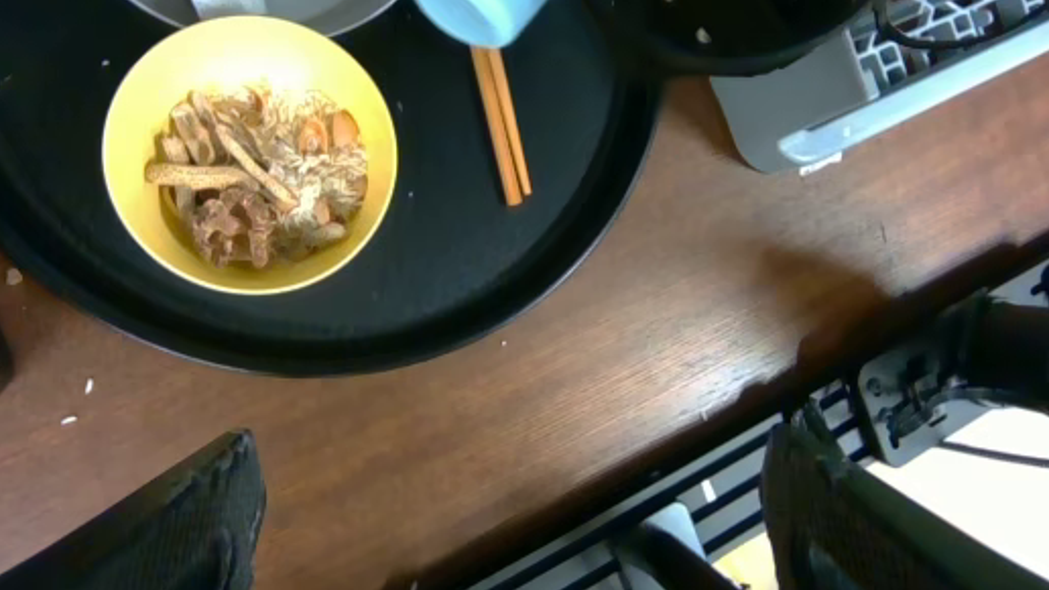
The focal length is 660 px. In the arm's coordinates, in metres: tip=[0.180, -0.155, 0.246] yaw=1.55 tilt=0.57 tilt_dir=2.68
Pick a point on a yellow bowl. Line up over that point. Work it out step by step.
Yellow bowl: pixel (238, 51)
Going straight down, the gripper lands at: (383, 319)
Offset right in the image ≈ -0.071 m
Offset up in the image ≈ 0.126 m
Image right, in the arm's axes = (cos(yaw), sin(yaw)) = (cos(1.55), sin(1.55)) = (0.021, 1.000)
Image up, in the arm's axes = (-sin(yaw), cos(yaw)) = (-1.000, 0.021)
Move = offset right × image right + offset up × image up = -0.071 × (0.021, 1.000) + 0.126 × (-1.000, 0.021) = (-0.127, -0.068) m
Target = tip + move = (0.180, -0.155) + (-0.127, -0.068) = (0.053, -0.223) m
Distance to move = √((-0.127)² + (-0.068)²) = 0.144 m
Lined up before the move (within 0.02 m)? 0.144 ≥ 0.02, so no
